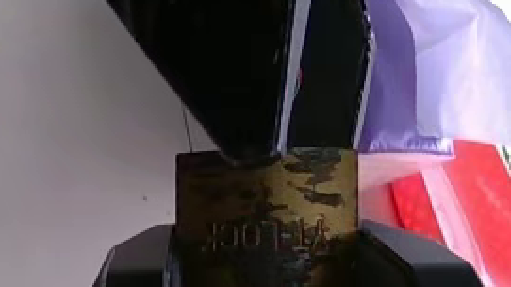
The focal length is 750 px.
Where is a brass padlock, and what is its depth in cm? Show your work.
Position in the image: (266, 233)
Endpoints: (178, 239), (357, 239)
Apparent size = 357 - 178 = 179 px
Real size ≈ 2.2 cm
Depth = focal length * real size / apparent size = 750 * 2.2 / 179 = 9.2 cm
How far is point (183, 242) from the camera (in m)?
0.095
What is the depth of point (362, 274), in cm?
8.9
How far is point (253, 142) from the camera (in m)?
0.092
